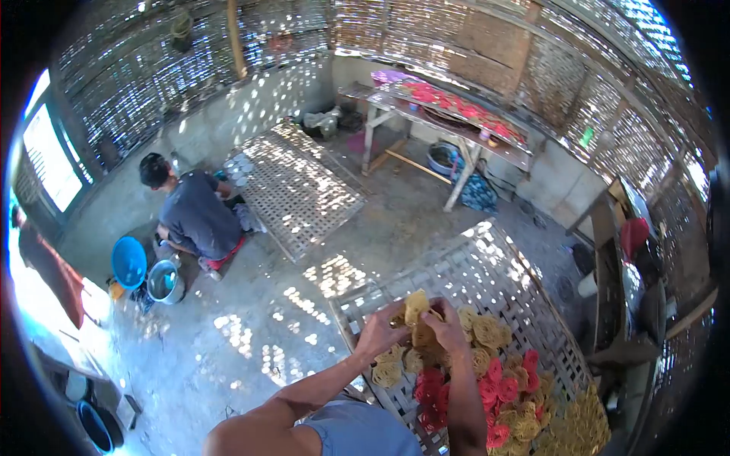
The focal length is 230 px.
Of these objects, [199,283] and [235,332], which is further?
[199,283]

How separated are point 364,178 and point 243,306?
4.306 ft

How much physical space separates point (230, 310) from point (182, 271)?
0.482m

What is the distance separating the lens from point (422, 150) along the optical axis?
202.6 centimetres

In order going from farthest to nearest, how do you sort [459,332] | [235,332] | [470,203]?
[470,203]
[235,332]
[459,332]

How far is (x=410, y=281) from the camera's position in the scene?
572mm

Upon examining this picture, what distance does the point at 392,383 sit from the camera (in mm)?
424

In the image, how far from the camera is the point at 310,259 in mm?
1514

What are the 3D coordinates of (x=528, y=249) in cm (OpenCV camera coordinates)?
(139.6, 21.3, 164.6)

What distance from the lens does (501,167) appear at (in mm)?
1838

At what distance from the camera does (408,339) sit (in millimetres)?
481

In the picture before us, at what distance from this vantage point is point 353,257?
5.047 feet

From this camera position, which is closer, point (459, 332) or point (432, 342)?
point (459, 332)

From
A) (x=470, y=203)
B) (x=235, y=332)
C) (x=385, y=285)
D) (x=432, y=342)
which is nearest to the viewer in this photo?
(x=432, y=342)

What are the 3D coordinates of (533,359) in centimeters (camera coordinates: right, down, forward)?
(45.3, 36.6, 43.2)

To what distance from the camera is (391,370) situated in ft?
1.441

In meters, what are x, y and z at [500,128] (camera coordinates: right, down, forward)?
(0.799, -0.571, 1.139)

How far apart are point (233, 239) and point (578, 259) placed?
2678 millimetres

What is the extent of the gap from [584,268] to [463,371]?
192.1 cm

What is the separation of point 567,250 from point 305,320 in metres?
2.181

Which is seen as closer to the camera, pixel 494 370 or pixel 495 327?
pixel 494 370

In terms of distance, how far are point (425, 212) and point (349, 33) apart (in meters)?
1.856

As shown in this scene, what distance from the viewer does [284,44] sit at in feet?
4.819
